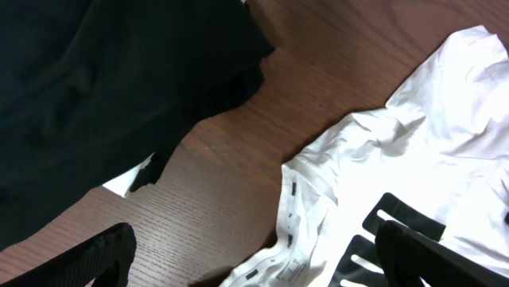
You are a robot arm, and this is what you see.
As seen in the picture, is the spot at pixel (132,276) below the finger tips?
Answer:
yes
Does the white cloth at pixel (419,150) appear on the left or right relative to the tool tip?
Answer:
right
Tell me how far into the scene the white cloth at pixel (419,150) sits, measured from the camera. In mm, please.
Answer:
295 millimetres
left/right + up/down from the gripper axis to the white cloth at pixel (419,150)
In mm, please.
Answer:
right by 187 millimetres / down by 64 millimetres
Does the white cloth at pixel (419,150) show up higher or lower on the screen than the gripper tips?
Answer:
higher
